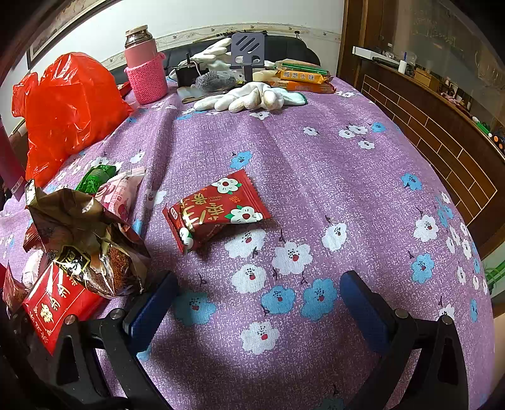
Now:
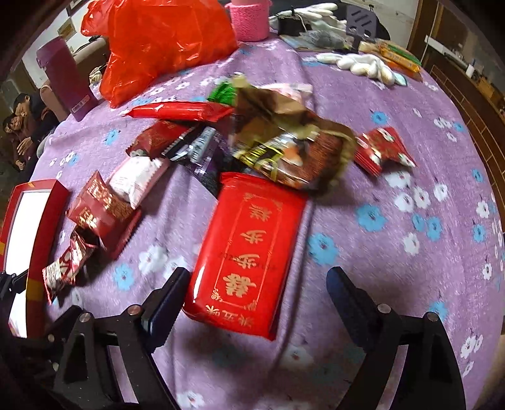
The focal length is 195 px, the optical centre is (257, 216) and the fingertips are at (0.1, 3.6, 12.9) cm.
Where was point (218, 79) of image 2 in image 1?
[94, 162]
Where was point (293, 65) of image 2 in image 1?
[158, 127]
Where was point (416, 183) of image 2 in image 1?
[284, 238]
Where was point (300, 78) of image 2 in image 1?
[156, 143]
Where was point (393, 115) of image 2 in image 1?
[262, 149]
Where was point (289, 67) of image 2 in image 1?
[155, 131]
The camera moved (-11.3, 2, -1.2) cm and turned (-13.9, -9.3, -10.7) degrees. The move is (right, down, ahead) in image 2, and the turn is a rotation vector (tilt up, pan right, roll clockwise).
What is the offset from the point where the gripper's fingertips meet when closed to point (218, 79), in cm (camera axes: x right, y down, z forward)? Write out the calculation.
In image 1: (94, 162)
Lens distortion: too large to triangulate
Depth by eye ~ 19.6 cm
Right of the camera ~ -4.9 cm
Down from the camera ~ -17.2 cm
Offset = (right, down, depth) - fingertips = (-4.9, -17.2, 19.6) - (0.1, 3.6, 12.9) = (-5.0, -20.8, 6.7) cm
Between the fingers? no
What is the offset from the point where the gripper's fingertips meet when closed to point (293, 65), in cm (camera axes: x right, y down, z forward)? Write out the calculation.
In image 1: (158, 127)
Lens distortion: too large to triangulate
Depth by eye ~ 19.7 cm
Right of the camera ~ 4.7 cm
Down from the camera ~ -20.1 cm
Offset = (right, down, depth) - fingertips = (4.7, -20.1, 19.7) - (0.1, 3.6, 12.9) = (4.6, -23.7, 6.8) cm
Between the fingers? no
